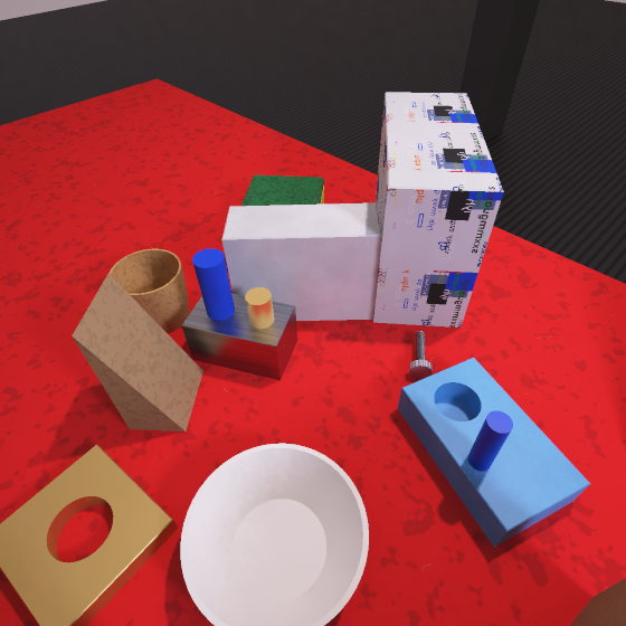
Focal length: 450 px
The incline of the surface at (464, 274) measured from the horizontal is 90 deg.
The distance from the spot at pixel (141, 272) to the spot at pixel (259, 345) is 11.9 cm.
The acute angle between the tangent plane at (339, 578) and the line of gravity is 34 deg.
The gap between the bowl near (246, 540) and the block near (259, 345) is 6.0 cm.
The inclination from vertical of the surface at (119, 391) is 0 deg.
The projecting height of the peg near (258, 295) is 2.0 cm.
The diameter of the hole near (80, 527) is 3.0 cm.
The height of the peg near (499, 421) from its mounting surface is 3.7 cm.
